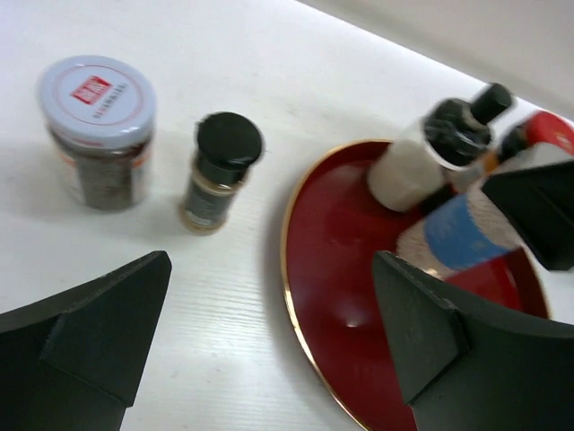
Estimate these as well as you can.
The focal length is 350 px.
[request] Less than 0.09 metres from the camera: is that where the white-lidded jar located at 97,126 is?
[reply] no
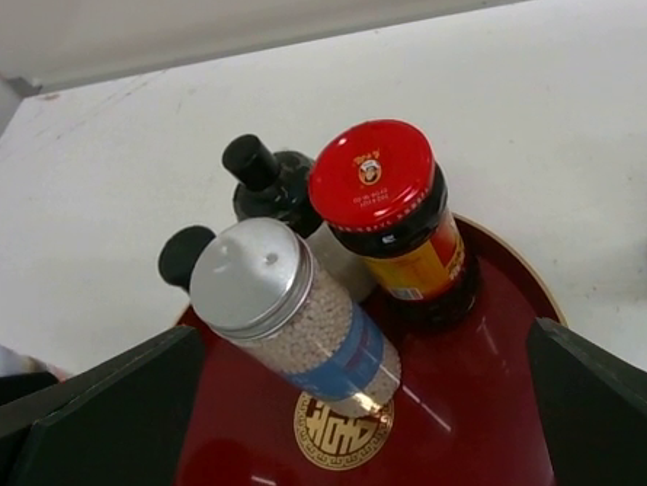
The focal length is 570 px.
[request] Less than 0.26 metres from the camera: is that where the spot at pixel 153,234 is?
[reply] no
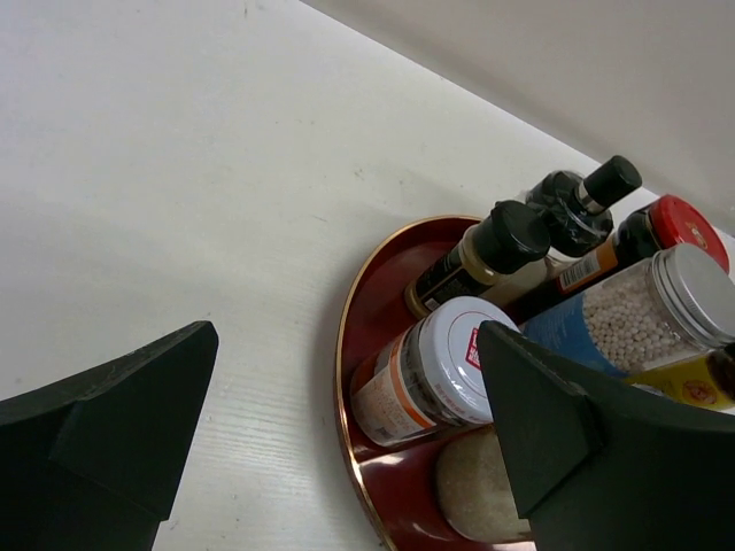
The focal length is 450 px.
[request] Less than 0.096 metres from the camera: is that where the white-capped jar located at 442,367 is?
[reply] no
